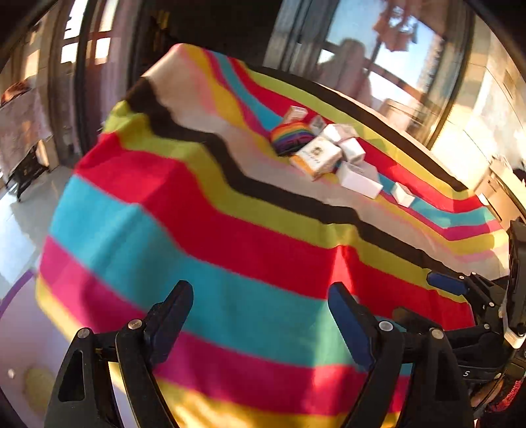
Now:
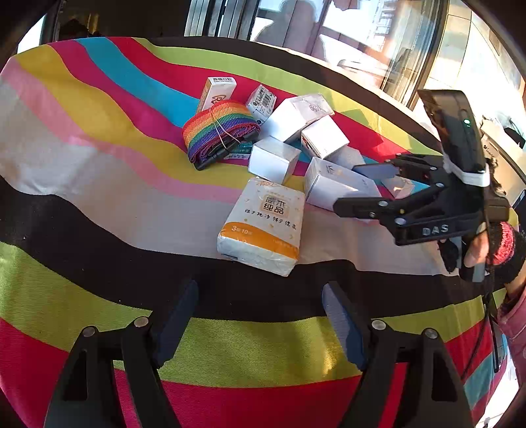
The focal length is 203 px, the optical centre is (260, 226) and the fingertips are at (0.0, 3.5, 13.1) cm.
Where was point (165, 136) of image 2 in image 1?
[259, 132]
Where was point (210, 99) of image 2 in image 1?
[290, 118]
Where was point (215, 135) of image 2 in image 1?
[291, 138]
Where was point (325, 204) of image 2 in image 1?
[349, 187]
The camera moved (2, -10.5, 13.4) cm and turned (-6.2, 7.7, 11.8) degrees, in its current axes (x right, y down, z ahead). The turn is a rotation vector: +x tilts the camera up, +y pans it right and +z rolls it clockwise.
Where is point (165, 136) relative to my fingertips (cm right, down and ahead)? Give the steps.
Same point in image 1: (259, 132)
Lens distortion: too large to triangulate
Estimated depth ≈ 19.5 cm
Right of the camera ≈ -10.7 cm
Down from the camera ≈ -10.1 cm
Offset = (right, down, depth) - fingertips = (-10.7, -10.1, 19.5) - (0.0, 3.5, 13.1) = (-10.7, -13.6, 6.4) cm
Would the fingertips close on that exact spot? no
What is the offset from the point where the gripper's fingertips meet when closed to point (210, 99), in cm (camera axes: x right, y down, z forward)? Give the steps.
Same point in image 1: (290, 118)
Lens distortion: too large to triangulate
Estimated depth ≈ 18.2 cm
Right of the camera ≈ -5.3 cm
Down from the camera ≈ -13.6 cm
Offset = (right, down, depth) - fingertips = (-5.3, -13.6, 18.2) - (0.0, 3.5, 13.1) = (-5.3, -17.1, 5.1) cm
Would the fingertips close on that exact spot? no
